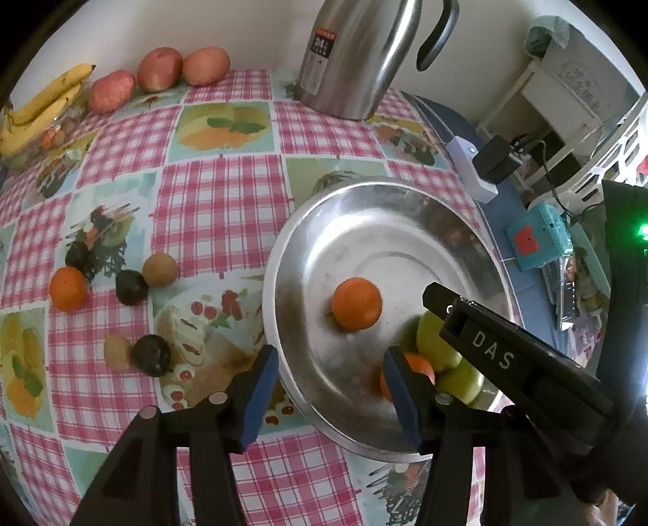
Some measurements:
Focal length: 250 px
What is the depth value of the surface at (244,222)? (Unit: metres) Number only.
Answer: 0.190
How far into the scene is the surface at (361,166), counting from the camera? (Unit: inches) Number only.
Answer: 9.8
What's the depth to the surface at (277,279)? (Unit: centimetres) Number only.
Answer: 15.0
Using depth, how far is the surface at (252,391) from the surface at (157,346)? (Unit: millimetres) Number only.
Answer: 94
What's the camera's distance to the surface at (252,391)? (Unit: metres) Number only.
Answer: 0.078
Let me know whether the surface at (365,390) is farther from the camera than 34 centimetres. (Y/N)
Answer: N
